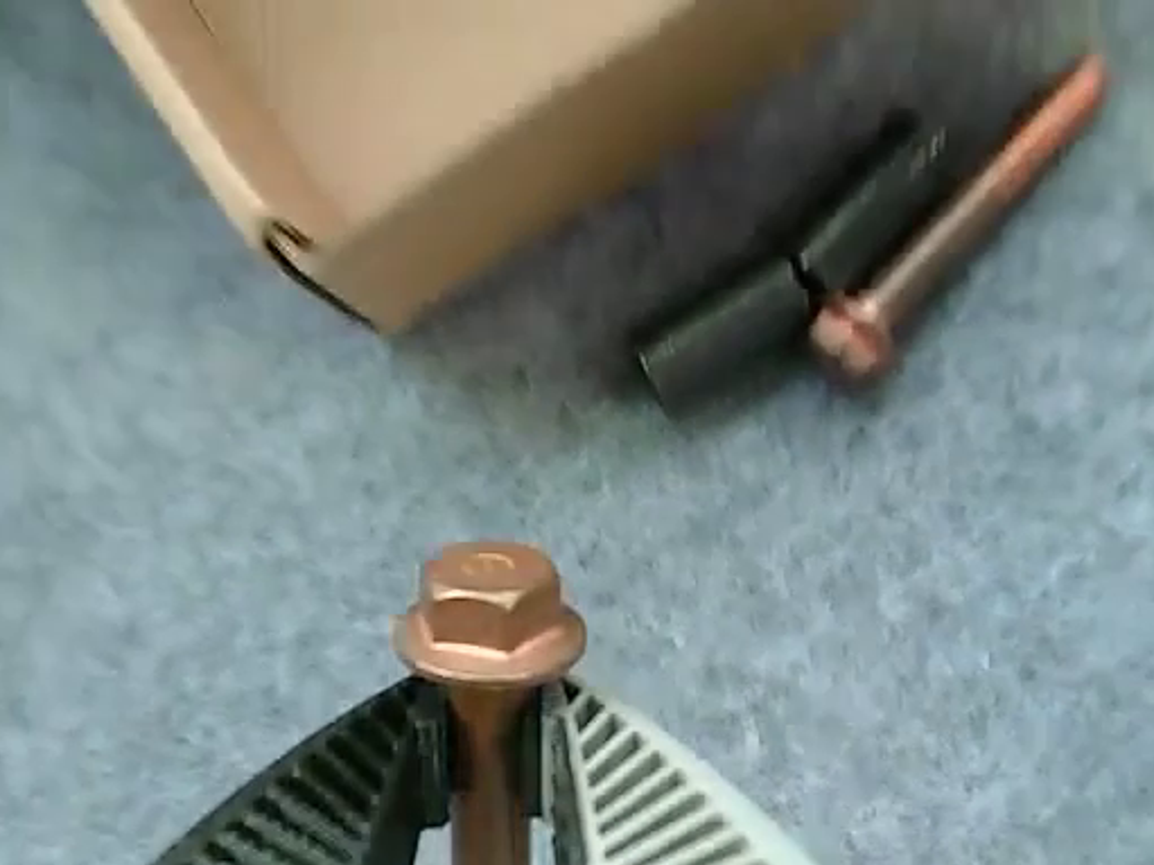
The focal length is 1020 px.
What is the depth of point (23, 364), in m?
0.239
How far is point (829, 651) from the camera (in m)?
0.207
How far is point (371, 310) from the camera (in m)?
0.197
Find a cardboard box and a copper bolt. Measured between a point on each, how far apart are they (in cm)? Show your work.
Cardboard box: at (387, 145), depth ~ 21.6 cm
Copper bolt: at (854, 333), depth ~ 19.0 cm
Difference in the image plane ~ 10.1 cm
Depth difference = 21.6 - 19.0 = 2.6 cm
Straight-line distance = sqrt(difference in the image plane**2 + depth difference**2) = sqrt(10.1**2 + 2.6**2) = 10.4 cm
